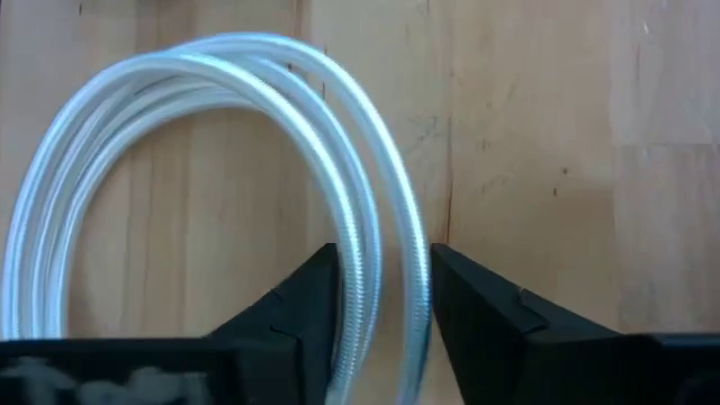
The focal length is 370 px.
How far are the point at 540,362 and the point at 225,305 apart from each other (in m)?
0.09

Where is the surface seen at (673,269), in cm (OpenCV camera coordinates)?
(7.6, 1.6, 8.8)

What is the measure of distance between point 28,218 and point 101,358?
11.5cm

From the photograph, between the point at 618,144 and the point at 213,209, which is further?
the point at 213,209

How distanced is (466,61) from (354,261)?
0.06 m

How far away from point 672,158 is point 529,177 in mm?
34

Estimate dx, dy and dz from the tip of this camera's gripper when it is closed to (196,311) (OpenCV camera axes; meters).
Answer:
(-0.060, 0.015, 0.003)

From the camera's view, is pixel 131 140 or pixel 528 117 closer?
pixel 528 117

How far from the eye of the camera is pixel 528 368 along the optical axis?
0.06 metres

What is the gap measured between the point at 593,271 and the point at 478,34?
6.8 centimetres

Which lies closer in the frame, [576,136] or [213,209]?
[576,136]

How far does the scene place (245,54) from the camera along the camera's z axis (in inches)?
4.13

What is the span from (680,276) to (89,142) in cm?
17.0

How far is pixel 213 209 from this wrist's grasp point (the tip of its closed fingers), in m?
0.06

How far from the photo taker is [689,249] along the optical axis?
8.7 cm

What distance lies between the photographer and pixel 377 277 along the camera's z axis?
0.10 meters

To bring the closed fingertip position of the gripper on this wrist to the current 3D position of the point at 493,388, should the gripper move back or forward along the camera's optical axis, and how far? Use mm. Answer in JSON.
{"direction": "back", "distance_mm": 36}

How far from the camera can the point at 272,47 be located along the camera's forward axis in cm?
10.3

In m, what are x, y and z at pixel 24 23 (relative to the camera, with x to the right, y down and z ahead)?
(-0.121, -0.065, 0.132)

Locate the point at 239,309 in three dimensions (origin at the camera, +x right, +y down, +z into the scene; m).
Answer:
(-0.036, 0.032, 0.110)

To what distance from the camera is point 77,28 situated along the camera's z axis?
4.97 inches

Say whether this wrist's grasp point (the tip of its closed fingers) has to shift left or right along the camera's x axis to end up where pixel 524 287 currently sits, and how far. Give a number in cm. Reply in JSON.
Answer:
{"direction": "right", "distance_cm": 3.2}

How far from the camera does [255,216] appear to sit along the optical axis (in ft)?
0.36

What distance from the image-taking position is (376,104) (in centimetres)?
10.2

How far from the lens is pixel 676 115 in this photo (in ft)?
0.29
